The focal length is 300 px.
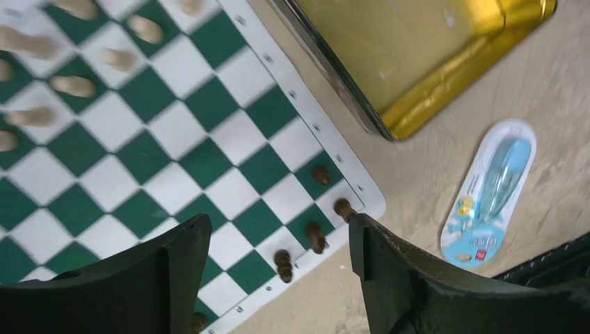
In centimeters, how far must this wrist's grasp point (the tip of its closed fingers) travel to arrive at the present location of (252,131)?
13.7

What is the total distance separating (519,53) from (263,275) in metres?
0.339

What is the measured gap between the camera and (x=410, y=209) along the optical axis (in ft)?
1.025

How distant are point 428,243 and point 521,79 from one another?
19.3 cm

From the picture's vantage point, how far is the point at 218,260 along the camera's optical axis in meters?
0.288

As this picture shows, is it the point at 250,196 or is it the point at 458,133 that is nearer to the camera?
the point at 250,196

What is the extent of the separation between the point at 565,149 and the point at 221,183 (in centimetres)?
37.2

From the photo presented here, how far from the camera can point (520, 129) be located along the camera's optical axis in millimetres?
307

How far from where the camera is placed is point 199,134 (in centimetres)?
25.9

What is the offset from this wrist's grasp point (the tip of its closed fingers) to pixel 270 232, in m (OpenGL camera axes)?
(-0.020, -0.036, -0.143)

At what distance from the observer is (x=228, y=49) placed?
249 millimetres

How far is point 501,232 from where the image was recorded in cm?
33.5

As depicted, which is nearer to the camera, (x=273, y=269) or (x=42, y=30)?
(x=42, y=30)

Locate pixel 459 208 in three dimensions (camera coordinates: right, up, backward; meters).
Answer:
(0.172, -0.041, -0.319)

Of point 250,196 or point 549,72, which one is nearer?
point 250,196

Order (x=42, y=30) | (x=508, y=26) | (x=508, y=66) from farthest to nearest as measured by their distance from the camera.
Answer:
1. (x=508, y=66)
2. (x=508, y=26)
3. (x=42, y=30)

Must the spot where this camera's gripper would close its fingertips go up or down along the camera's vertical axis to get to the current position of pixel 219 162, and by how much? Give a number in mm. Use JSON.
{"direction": "up", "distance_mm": 32}

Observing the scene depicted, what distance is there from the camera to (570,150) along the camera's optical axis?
1.081 feet

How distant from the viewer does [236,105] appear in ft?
0.850

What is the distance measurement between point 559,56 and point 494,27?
89 millimetres

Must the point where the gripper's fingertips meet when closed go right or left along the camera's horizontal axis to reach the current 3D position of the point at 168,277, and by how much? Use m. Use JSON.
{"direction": "left", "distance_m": 0.035}

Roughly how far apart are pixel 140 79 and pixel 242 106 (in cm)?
8.5

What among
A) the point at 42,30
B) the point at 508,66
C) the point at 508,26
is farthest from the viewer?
the point at 508,66

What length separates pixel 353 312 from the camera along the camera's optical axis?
12.96 inches

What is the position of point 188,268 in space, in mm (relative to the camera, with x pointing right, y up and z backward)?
(-43, -38, -116)

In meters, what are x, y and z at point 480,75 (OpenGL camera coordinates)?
(0.145, 0.076, -0.237)

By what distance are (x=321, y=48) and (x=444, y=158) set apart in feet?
0.580
